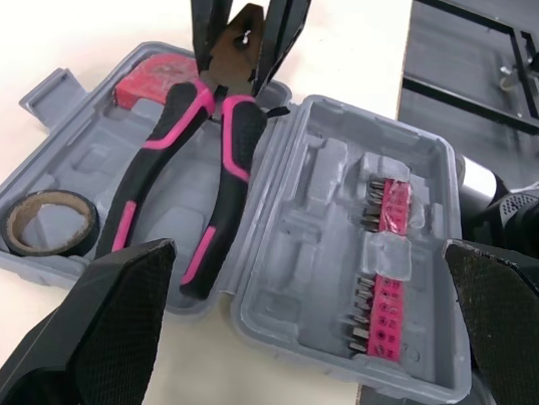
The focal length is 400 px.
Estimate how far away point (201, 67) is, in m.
0.20
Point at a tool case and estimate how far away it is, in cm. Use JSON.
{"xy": [299, 254], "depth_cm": 22.1}
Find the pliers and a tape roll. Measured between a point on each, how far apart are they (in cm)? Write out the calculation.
Pliers: at (239, 55), depth ≈ 20.1 cm
Tape roll: at (25, 209), depth ≈ 20.1 cm
Difference in the image plane ≈ 13.5 cm
Depth difference = 20.1 - 20.1 = 0.0 cm
Distance = sqrt(difference in the image plane^2 + depth difference^2) = sqrt(13.5^2 + 0.0^2) = 13.5 cm
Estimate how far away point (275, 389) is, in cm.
18.1
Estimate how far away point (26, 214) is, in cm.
20.1
